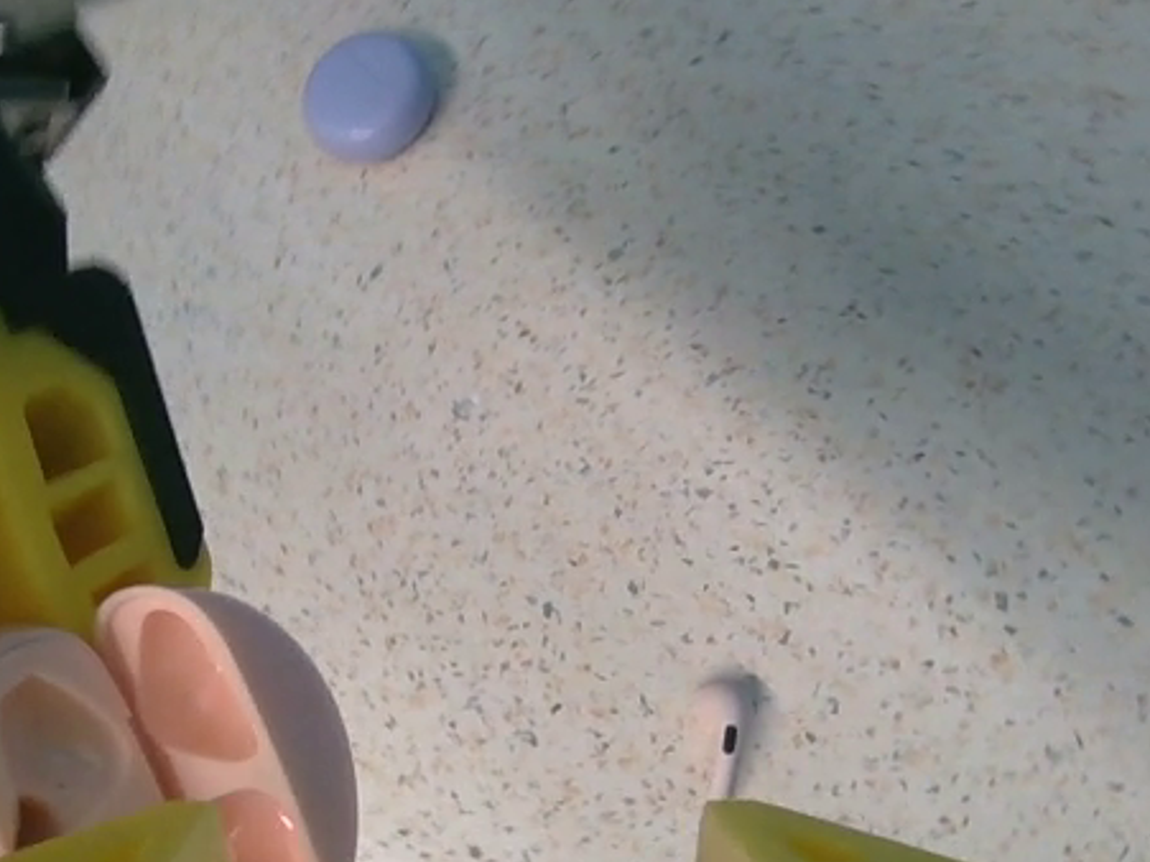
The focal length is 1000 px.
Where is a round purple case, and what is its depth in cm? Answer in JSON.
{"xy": [371, 95], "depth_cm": 35.1}
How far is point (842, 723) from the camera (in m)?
0.27
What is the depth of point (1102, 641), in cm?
25.4
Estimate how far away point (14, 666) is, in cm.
10.4
